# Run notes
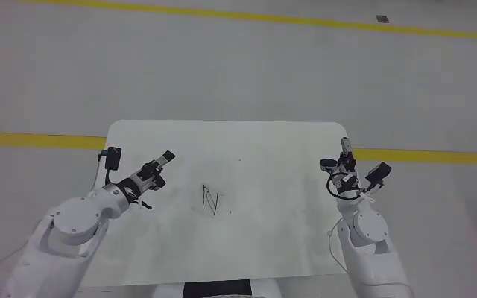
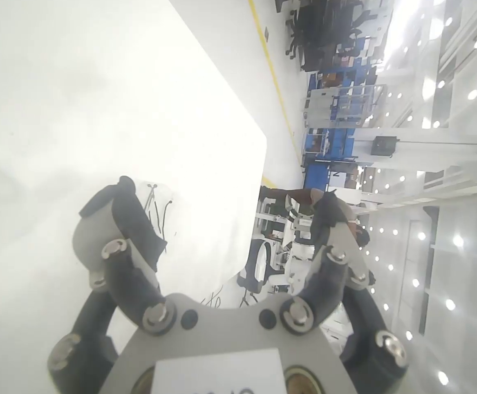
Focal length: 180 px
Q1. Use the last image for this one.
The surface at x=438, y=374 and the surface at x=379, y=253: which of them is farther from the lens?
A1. surface at x=379, y=253

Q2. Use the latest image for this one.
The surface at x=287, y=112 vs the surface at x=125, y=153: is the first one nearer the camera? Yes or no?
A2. No

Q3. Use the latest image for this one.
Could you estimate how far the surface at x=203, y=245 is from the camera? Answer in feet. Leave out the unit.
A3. 1.6

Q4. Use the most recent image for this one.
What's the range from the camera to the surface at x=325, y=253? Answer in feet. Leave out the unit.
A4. 0.3

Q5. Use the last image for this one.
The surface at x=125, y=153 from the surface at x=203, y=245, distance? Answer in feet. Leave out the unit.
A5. 1.0

